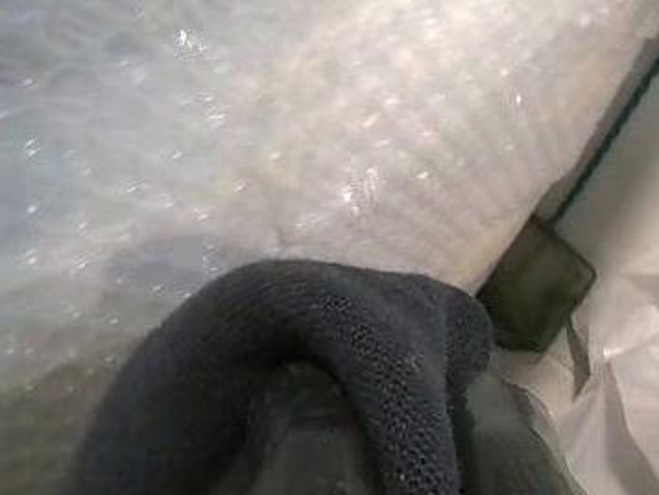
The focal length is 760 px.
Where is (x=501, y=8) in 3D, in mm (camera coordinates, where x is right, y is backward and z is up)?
(36, -162, 49)

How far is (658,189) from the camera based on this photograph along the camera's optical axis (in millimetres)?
419

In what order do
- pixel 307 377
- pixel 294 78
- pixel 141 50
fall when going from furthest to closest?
pixel 294 78, pixel 141 50, pixel 307 377

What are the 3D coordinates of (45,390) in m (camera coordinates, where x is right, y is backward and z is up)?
(-0.053, -0.138, -0.027)

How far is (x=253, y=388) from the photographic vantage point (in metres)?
0.094

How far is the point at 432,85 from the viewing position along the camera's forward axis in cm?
16.0

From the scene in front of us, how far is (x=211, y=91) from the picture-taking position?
0.125 metres

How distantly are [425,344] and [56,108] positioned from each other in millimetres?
60

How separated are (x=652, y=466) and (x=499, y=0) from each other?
325mm

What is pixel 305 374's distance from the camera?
0.089 m

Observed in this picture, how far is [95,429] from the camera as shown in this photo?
10.0 centimetres

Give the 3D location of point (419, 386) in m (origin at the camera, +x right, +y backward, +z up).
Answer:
(0.009, -0.076, -0.014)

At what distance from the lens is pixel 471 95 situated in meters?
0.169

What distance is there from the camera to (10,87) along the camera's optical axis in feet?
0.324

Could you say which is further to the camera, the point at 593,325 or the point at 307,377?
the point at 593,325

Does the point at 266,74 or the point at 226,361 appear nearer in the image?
the point at 226,361

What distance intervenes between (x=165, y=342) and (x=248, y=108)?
4.9 cm

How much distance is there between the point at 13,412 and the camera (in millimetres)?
136

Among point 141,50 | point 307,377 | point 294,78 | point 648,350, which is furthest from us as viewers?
point 648,350

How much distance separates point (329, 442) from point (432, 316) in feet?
0.090

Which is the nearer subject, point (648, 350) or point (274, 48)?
point (274, 48)

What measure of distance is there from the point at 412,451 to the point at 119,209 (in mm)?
73
